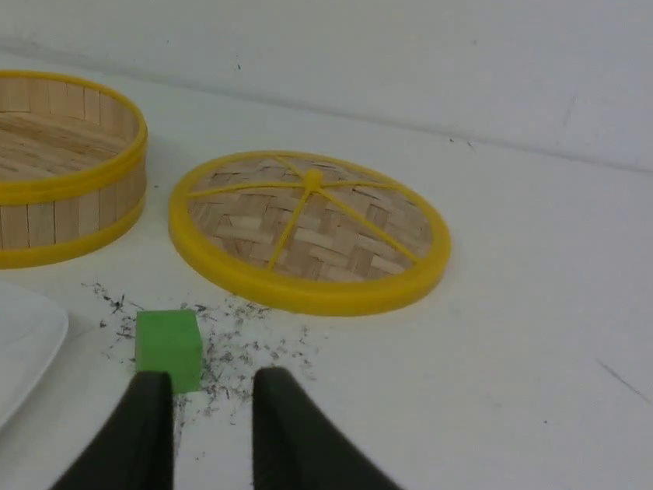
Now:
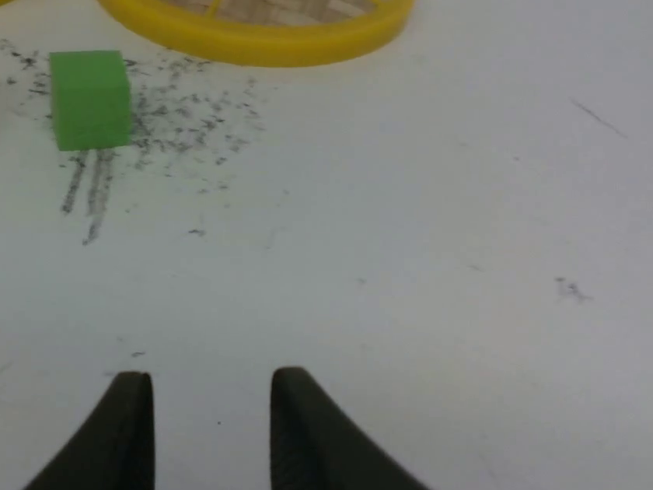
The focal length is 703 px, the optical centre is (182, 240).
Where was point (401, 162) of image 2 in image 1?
[437, 417]
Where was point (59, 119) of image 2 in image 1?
[143, 369]
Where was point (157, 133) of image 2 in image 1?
[223, 380]
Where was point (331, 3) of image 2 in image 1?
[374, 261]
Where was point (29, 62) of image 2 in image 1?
[118, 306]
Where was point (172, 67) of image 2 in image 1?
[237, 313]
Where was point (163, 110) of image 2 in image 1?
[229, 357]
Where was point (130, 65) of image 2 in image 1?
[201, 311]
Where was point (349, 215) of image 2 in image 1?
[390, 469]
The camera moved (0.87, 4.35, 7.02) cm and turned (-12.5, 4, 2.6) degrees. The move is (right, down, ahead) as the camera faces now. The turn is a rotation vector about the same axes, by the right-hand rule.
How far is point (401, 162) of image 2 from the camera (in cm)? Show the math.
In image 1: (437, 417)
Lens distortion: small
Corrected for the turn = (437, 417) rotated by (12.5, -4, -2.6) degrees = (380, 248)
Parallax in y = 248 - 162 = 86 px
Pixels from centre = 248 - 240 = 8 px
Depth = (focal length * move down - pixels from centre * move ahead) / parallax = (703 * 4.35 - 8 * 7.02) / 86 = (3058.05 - 56.16) / 86 = 3001.89 / 86 = 34.9 cm
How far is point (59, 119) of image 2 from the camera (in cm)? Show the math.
In image 1: (143, 369)
Lens distortion: small
Corrected for the turn = (143, 369) rotated by (12.5, -4, -2.6) degrees = (97, 217)
Parallax in y = 217 - 119 = 98 px
Pixels from centre = 217 - 240 = -23 px
Depth = (focal length * move down - pixels from centre * move ahead) / parallax = (703 * 4.35 - (-23) * 7.02) / 98 = (3058.05 - (-161.46)) / 98 = 3219.51 / 98 = 32.9 cm
